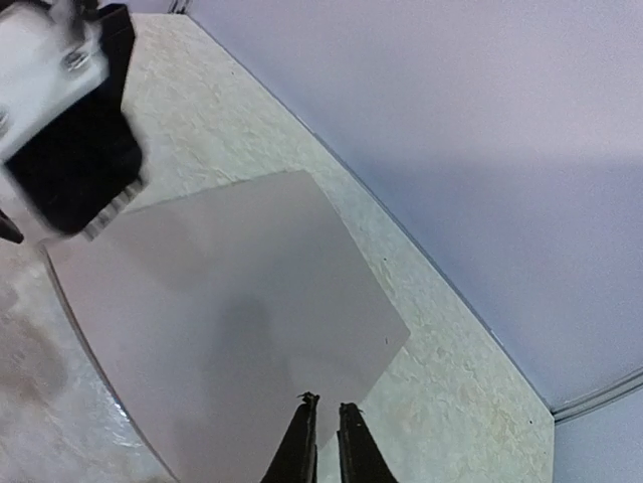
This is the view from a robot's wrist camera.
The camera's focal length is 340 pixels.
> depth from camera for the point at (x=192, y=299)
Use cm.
26 centimetres
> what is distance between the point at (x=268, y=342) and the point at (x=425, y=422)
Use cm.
20 centimetres
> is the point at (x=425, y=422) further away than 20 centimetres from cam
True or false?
true
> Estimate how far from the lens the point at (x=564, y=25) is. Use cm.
33 centimetres
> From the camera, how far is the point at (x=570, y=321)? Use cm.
49 centimetres
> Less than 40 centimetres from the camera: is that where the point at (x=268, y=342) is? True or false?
true
